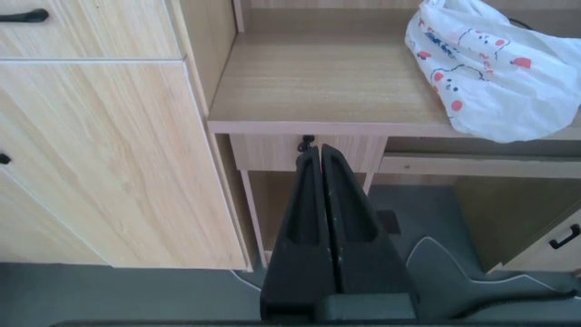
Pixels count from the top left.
[request] Give me the range from the camera to point <524, 44>. Measure in millimeters.
[reply] approx. 447 mm
[request] Give me the range from the camera to point <50, 212>. Measure in millimeters.
[reply] approx. 736 mm
[request] Give me the range from the camera to point <22, 112>. Measure in millimeters.
[reply] approx. 505 mm
[request] Give me the range from the camera to point <418, 25>. Measure in millimeters.
[reply] approx. 607 mm
